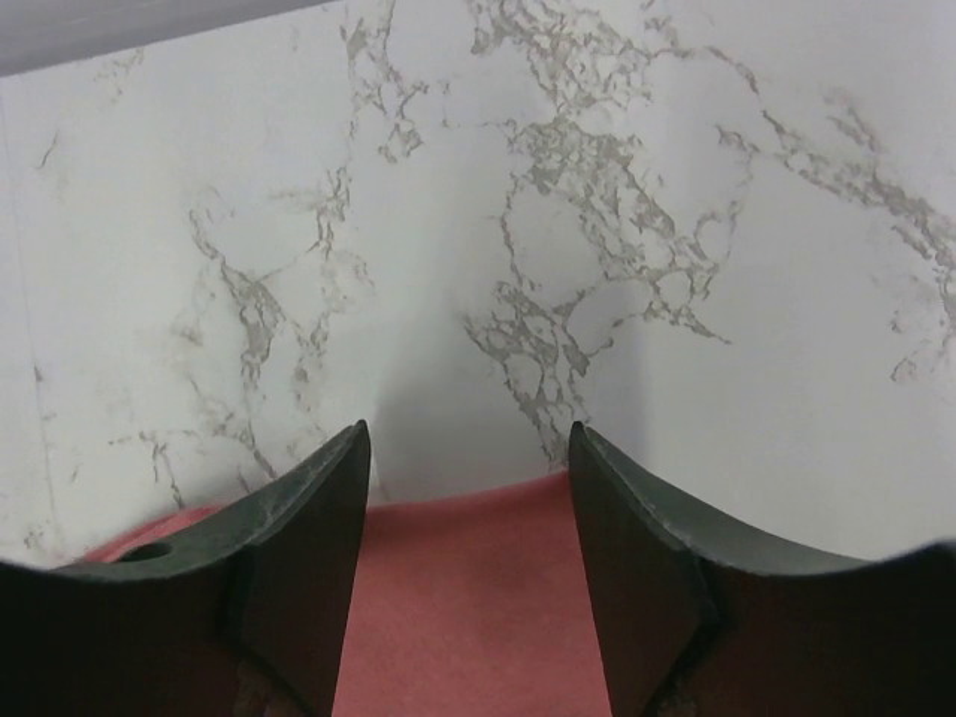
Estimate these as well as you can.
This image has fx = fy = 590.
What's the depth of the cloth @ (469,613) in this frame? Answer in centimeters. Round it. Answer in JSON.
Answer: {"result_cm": 16}
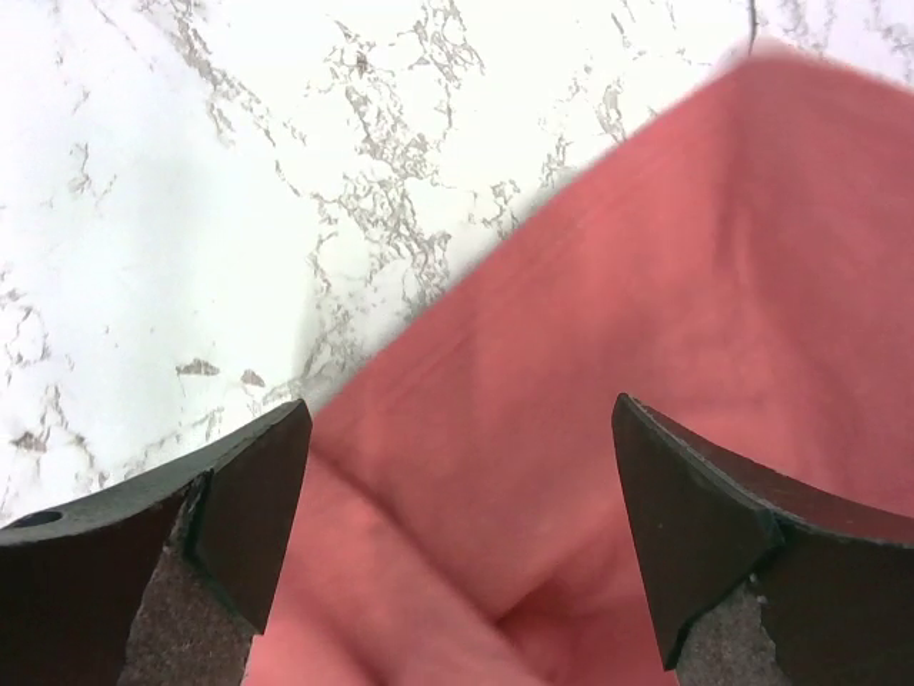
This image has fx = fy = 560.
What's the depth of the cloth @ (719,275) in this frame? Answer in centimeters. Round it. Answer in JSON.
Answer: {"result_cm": 26}
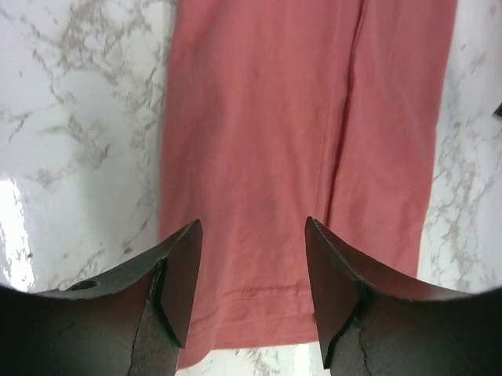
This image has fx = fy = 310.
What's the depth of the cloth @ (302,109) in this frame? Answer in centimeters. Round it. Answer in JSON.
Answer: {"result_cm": 22}
